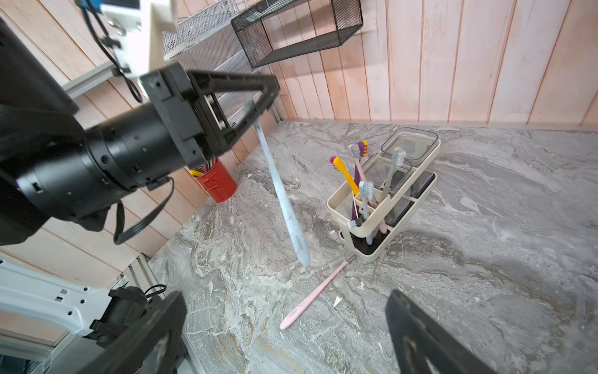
A string stretched from the surface at x=318, y=54 to the surface at x=444, y=271 would measure 0.652 metres.
The depth of the surface at x=444, y=271 is 0.337 metres.
Along the camera's viewing axis, the surface at x=153, y=94 is 0.146 metres out.
Measured from the camera, the surface at x=318, y=54 is 0.686 metres away.
The surface at x=534, y=186 is at a depth of 0.363 metres.
From the surface at x=534, y=186 to the surface at x=343, y=228 it is 0.340 metres.
The Euclidean distance from the surface at x=297, y=265 to the surface at x=286, y=350 measures 0.141 metres.
The z-distance from the camera to the surface at x=297, y=265 is 0.451 metres.
